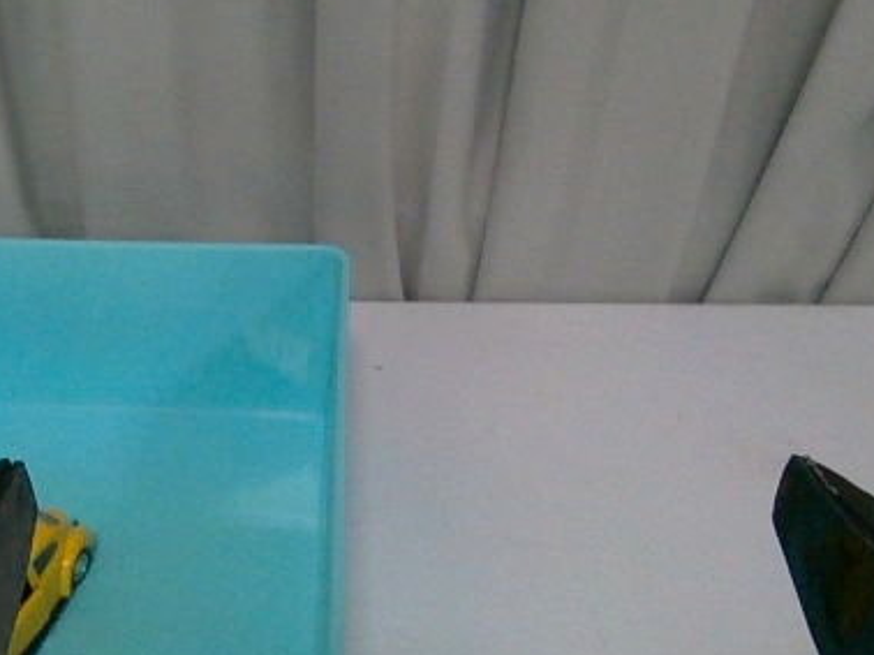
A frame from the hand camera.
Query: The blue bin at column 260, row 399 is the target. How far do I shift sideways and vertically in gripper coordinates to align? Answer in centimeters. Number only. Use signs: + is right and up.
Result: (-3.3, -23.1)
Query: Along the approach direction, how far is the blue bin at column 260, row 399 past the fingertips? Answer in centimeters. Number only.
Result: 31.0
